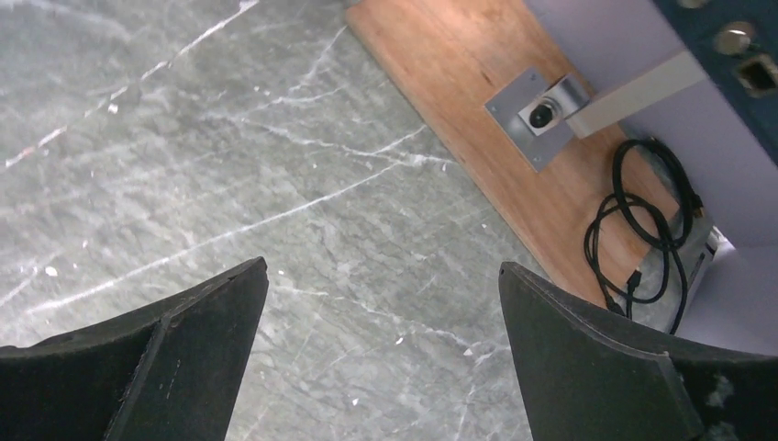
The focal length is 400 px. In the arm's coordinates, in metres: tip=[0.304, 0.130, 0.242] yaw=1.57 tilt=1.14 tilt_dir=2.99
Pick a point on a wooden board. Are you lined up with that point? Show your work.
Wooden board: pixel (452, 48)
Going straight down, the gripper lands at: (314, 297)
Offset right in the image: about 0.141 m
Offset up in the image: about 0.282 m
Image right, in the arm's axes = (cos(yaw), sin(yaw)) = (cos(1.57), sin(1.57)) = (0.001, 1.000)
Image up, in the arm's axes = (-sin(yaw), cos(yaw)) = (-1.000, 0.001)
Move = offset right * image right + offset up * image up = 0.141 * (0.001, 1.000) + 0.282 * (-1.000, 0.001) = (-0.282, 0.141) m
Target = tip + move = (0.304, 0.130) + (-0.282, 0.141) = (0.022, 0.271) m
Distance to move = sqrt((-0.282)^2 + 0.141^2) = 0.315 m
Lined up (within 0.02 m)? 0.315 >= 0.02, so no
